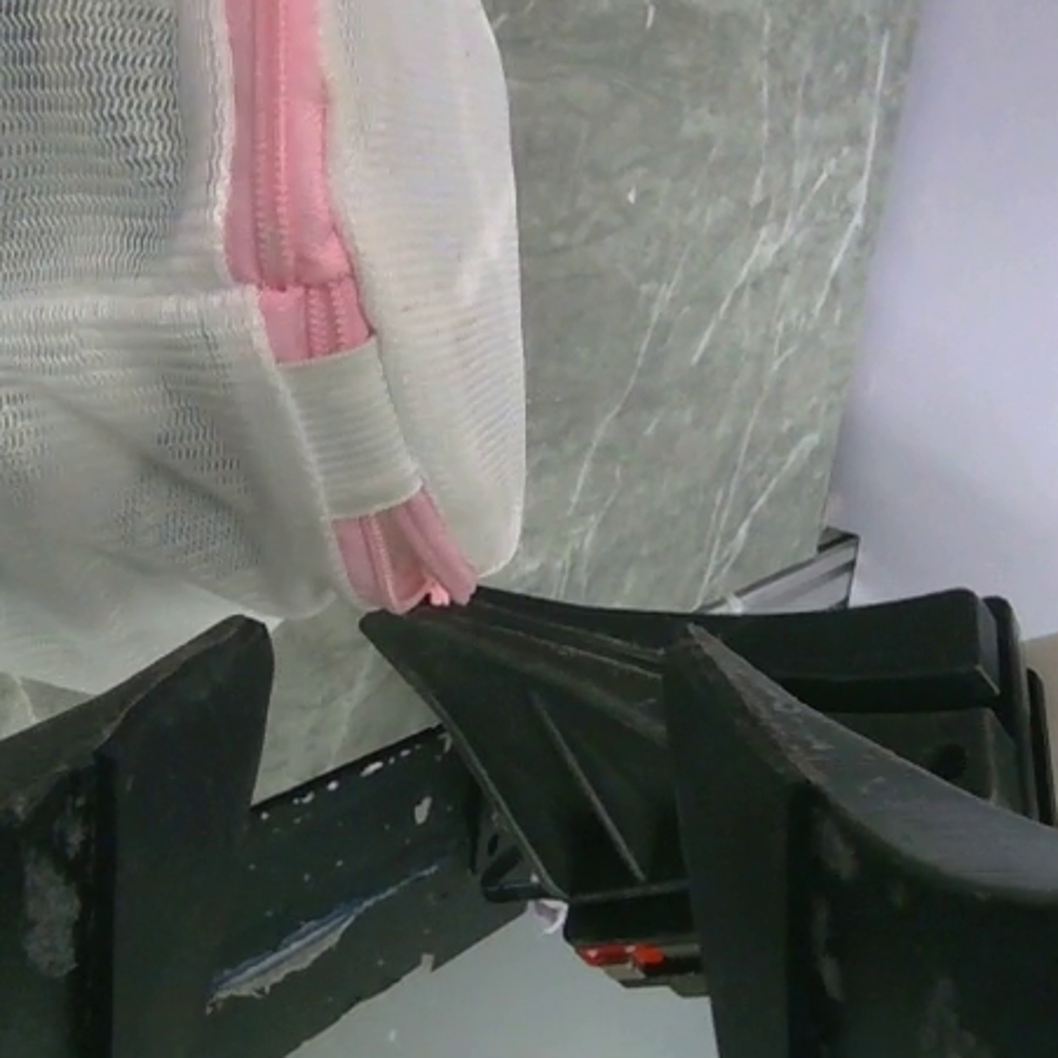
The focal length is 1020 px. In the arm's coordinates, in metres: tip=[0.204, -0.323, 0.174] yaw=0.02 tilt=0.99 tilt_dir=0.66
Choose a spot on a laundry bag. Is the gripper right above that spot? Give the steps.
Laundry bag: at (19, 256)
Where the gripper would land: (313, 579)
Error right in the picture ≈ -0.035 m
Error up in the picture ≈ 0.055 m
Picture right, in the arm's axes = (cos(yaw), sin(yaw)) = (cos(0.02), sin(0.02)) = (1.000, 0.020)
Picture up, in the arm's axes = (-sin(yaw), cos(yaw)) = (-0.020, 1.000)
Move = error right × picture right + error up × picture up = -0.035 × (1.000, 0.020) + 0.055 × (-0.020, 1.000) = (-0.036, 0.054) m
Target = tip + move = (0.204, -0.323) + (-0.036, 0.054) = (0.168, -0.269) m
Length of the move = √((-0.036)² + 0.054²) = 0.065 m
Lined up (within 0.02 m)? 0.065 ≥ 0.02, so no
